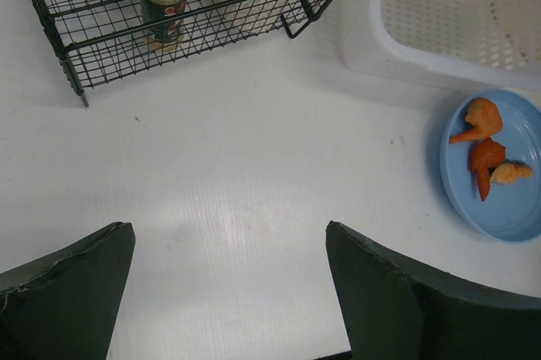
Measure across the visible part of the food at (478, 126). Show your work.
True size ≈ 4.0 cm
Edges: (465, 119), (492, 134)
Apparent size = √((492 - 465)² + (134 - 119)²) = 31 px
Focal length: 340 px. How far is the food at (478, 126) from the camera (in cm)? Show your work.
Depth = focal length · true size / apparent size = 340 · 4.0 / 31 = 43.9 cm
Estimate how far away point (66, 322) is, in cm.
9.1
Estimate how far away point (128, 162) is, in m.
0.339
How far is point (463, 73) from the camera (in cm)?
32.0
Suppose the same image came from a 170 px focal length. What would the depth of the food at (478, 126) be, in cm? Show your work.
Depth = focal length · true size / apparent size = 170 · 4.0 / 31 = 21.9 cm
